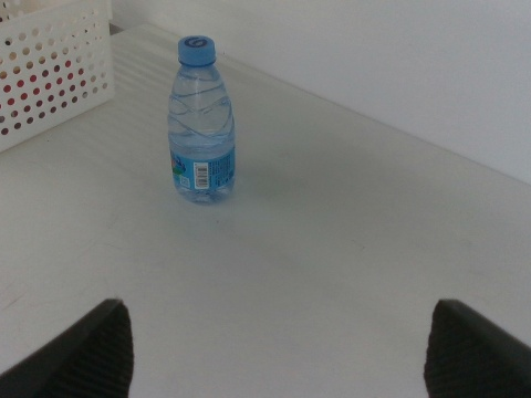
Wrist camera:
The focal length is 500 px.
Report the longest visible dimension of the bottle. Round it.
Around 17 cm.
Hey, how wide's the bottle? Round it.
Around 6 cm.
